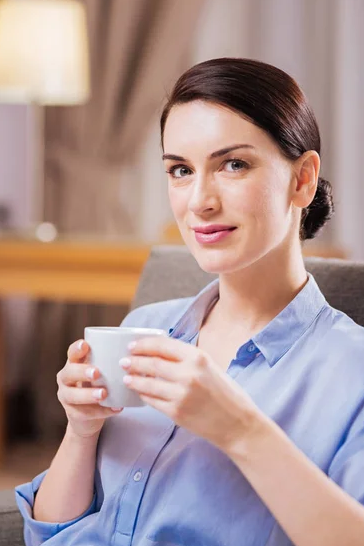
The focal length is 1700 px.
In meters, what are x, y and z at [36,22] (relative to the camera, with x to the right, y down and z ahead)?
(-0.51, -0.88, 5.94)

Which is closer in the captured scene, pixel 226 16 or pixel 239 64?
pixel 239 64

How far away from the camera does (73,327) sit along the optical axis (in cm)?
709

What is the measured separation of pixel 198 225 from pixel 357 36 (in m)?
4.38

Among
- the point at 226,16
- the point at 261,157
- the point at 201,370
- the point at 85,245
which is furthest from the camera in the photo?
the point at 226,16

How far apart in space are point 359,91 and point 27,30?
124 cm

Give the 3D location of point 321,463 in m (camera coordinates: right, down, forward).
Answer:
(0.15, 0.21, 1.85)

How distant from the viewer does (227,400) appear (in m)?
1.66

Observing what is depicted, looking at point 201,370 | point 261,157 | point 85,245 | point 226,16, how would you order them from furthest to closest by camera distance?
1. point 226,16
2. point 85,245
3. point 261,157
4. point 201,370

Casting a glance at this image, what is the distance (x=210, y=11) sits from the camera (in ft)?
22.8

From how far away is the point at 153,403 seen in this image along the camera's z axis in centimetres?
171

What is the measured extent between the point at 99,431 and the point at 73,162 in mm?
4880

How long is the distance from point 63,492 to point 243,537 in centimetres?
37

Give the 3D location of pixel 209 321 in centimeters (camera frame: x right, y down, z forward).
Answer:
(4, 7, 228)

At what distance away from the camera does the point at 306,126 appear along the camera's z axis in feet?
6.75

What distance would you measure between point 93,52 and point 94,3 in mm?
198

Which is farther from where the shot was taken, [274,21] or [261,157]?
[274,21]

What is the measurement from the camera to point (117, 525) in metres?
2.06

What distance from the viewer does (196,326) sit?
89.7 inches

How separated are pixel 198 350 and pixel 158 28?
5.27m

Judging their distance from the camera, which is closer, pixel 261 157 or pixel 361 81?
pixel 261 157

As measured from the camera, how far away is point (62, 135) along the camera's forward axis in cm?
704

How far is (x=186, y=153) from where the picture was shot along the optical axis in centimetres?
199
